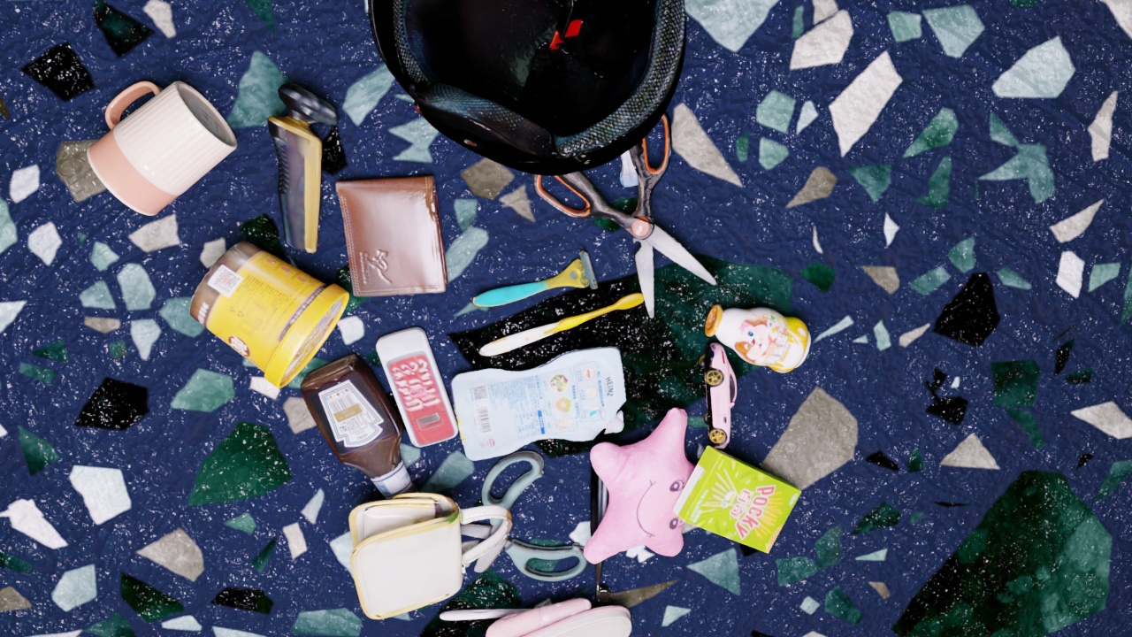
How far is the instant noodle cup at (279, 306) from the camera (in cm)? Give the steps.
Edges: (215, 262), (321, 347)
True size across the line of sight ≈ 13.6 cm
Apparent size = √((321 − 215)² + (347 − 262)²) = 136 px
Focal length ≈ 810 px
Distance from the camera = focal length × true size ÷ apparent size = 810 × 13.6 ÷ 136 = 81.0 cm
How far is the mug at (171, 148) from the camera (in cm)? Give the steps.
Edges: (102, 184), (205, 98)
True size across the line of sight ≈ 12.9 cm
Apparent size = √((205 − 102)² + (184 − 98)²) = 134 px
Distance from the camera = focal length × true size ÷ apparent size = 810 × 12.9 ÷ 134 = 78.0 cm
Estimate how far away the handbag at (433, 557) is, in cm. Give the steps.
Edges: (349, 527), (511, 527)
True size across the line of sight ≈ 18.3 cm
Apparent size = 511 − 349 = 162 px
Distance from the camera = focal length × true size ÷ apparent size = 810 × 18.3 ÷ 162 = 91.5 cm
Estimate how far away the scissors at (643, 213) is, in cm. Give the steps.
Edges: (579, 171), (649, 316)
True size across the line of sight ≈ 16.6 cm
Apparent size = √((649 − 579)² + (316 − 171)²) = 161 px
Distance from the camera = focal length × true size ÷ apparent size = 810 × 16.6 ÷ 161 = 83.5 cm
